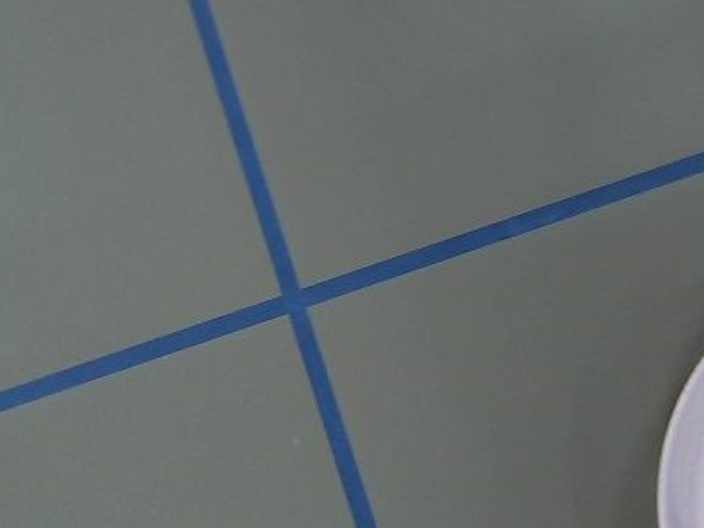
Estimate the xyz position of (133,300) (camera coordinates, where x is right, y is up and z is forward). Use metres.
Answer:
(-0.112, -0.019, 0.409)

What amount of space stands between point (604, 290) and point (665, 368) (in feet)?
0.16

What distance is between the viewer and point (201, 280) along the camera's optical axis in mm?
409

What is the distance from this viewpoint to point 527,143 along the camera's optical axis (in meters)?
0.41

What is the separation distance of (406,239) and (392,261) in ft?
0.04

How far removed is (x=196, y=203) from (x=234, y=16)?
10.4cm

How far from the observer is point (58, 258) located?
1.358 ft

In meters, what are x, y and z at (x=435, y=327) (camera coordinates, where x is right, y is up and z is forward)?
(0.042, -0.032, 0.400)

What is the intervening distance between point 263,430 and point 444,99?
0.19 m

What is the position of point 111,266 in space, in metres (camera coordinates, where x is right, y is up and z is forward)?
(-0.124, -0.001, 0.412)

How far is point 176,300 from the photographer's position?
16.07 inches

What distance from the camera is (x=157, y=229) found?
0.41 meters

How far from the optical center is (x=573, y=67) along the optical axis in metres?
0.42

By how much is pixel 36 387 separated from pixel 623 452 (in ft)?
0.97

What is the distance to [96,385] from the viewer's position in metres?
0.40

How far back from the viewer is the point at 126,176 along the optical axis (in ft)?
1.37

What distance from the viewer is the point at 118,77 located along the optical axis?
42.6 centimetres

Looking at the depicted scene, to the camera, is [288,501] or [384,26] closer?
[288,501]

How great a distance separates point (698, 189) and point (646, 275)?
52 millimetres
